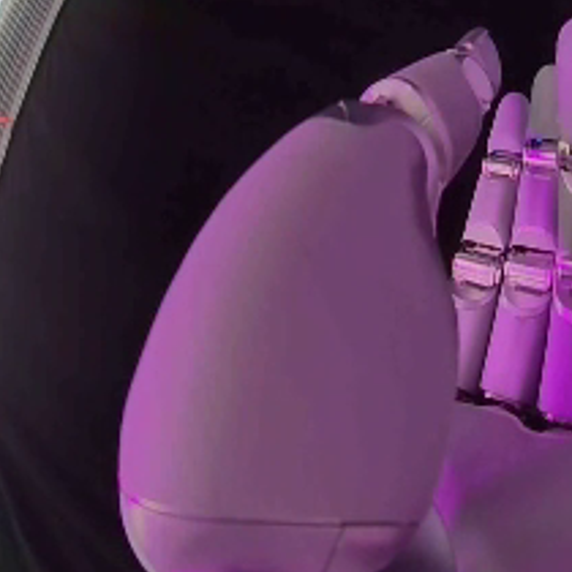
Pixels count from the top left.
Q: please estimate depth for point <298, 47>
I need it in cm.
A: 70.4
Q: How far off is point <510, 12> from whoever took this picture, in cm?
A: 50.8
Q: what is distance of point <137, 306> to the camera
I need it in cm.
A: 80.3
